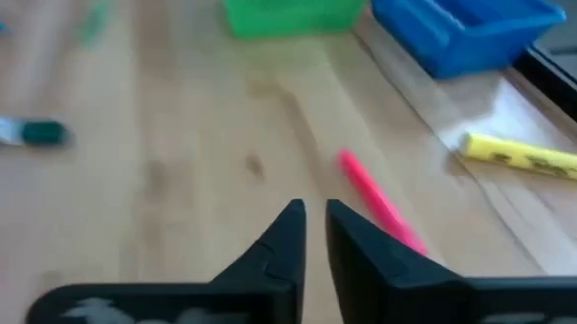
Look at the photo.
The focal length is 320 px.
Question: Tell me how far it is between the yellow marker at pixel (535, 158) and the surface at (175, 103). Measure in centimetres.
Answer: approx. 26.9 centimetres

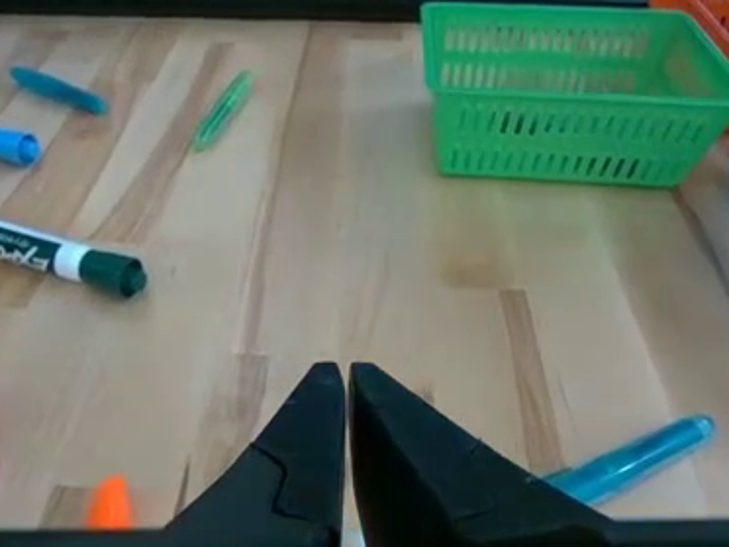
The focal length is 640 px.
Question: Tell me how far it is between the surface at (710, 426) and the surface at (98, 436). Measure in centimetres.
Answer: approx. 21.8 centimetres

